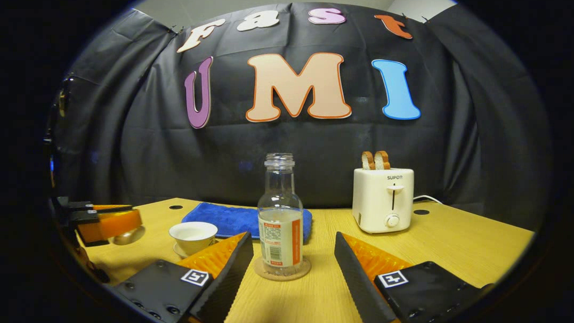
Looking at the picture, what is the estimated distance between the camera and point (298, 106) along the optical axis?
568 millimetres

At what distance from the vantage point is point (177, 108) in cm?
65.4

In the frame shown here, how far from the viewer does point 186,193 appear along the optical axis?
2.230 feet

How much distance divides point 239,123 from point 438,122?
2.638 feet

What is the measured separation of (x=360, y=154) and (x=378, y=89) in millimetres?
299

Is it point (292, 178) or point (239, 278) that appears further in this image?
point (292, 178)

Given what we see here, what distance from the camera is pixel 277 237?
20.7cm

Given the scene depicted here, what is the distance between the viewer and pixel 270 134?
598 mm

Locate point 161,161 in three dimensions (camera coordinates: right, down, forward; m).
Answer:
(-0.633, -0.002, 0.685)

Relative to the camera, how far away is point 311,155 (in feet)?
1.911

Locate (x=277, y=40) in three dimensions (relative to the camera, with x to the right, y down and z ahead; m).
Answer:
(-0.056, -0.614, 0.583)

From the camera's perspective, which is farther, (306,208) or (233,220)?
(306,208)

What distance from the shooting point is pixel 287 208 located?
0.214m

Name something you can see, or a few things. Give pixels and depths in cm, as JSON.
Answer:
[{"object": "bottle", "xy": [280, 217], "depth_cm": 21.0}]

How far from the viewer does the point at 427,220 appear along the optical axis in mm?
347

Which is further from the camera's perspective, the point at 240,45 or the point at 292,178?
the point at 240,45

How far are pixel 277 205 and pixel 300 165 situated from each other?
15.21 inches

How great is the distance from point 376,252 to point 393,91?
2.166 feet
